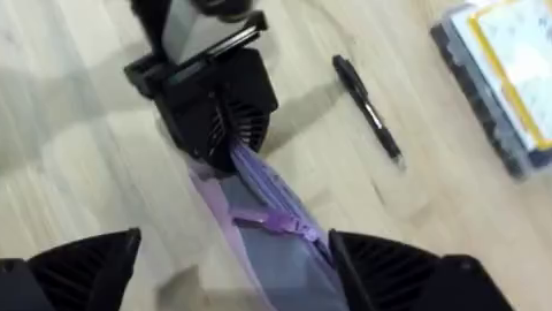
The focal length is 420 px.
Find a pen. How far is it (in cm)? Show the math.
Pixel: (352, 81)
Edge pixels: (336, 55), (403, 169)
Span in pixels = sqrt((403 - 336)^2 + (169 - 55)^2) = 132 px
Actual span: about 14.3 cm
Distance = focal length * actual span / span in pixels = 420 * 14.3 / 132 = 45.5 cm
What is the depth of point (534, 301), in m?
0.430
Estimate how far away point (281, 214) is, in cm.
34.5
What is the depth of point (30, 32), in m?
0.463
